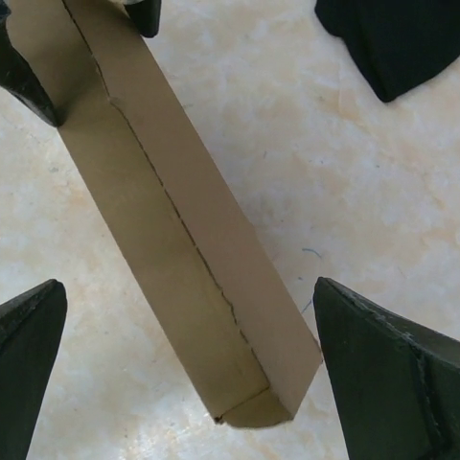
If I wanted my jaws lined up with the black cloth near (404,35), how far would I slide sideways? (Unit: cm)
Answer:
Right: 21.1 centimetres
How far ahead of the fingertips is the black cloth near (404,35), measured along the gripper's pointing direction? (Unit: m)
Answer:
0.337 metres
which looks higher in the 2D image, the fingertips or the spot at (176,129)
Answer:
The spot at (176,129)
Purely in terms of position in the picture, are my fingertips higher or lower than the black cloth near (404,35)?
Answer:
Lower
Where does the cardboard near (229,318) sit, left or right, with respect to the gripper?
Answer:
Right
